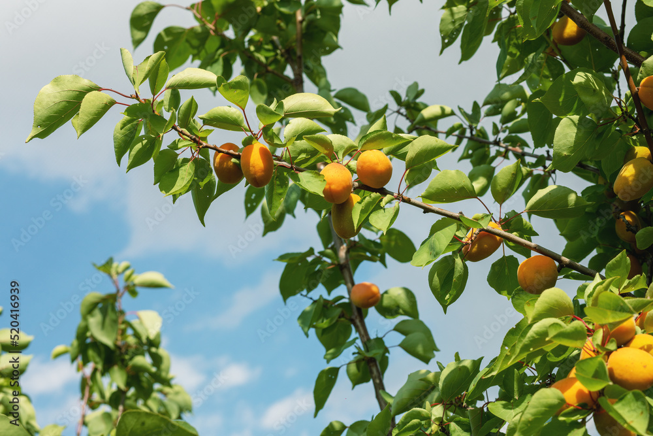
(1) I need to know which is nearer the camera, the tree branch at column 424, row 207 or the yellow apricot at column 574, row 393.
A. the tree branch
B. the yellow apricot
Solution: B
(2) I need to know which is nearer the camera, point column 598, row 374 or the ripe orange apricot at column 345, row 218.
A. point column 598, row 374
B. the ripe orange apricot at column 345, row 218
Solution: A
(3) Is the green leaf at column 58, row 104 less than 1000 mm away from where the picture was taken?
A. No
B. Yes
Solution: B
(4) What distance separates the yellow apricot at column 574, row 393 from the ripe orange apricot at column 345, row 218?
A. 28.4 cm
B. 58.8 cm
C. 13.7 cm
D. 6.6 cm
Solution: A
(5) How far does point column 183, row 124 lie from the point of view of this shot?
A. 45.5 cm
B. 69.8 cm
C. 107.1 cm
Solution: B
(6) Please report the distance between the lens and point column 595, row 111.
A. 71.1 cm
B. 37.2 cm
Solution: A
